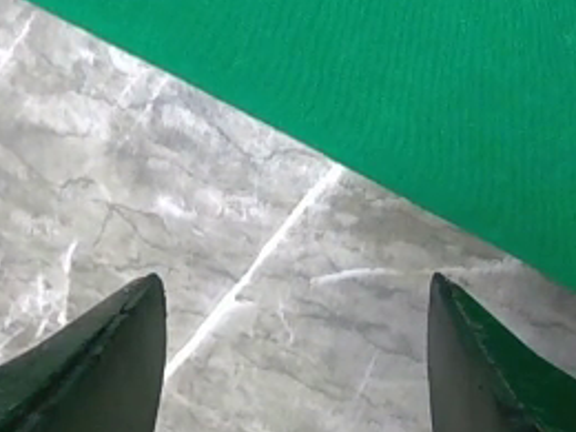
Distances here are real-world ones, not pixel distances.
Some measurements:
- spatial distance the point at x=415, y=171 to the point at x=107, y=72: 7.5 cm
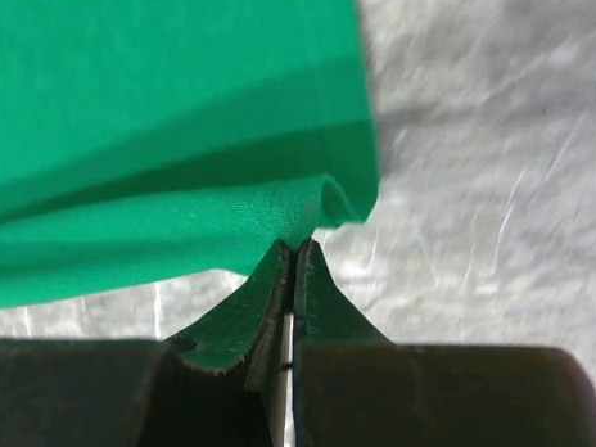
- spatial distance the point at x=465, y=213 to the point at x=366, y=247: 4.4 cm
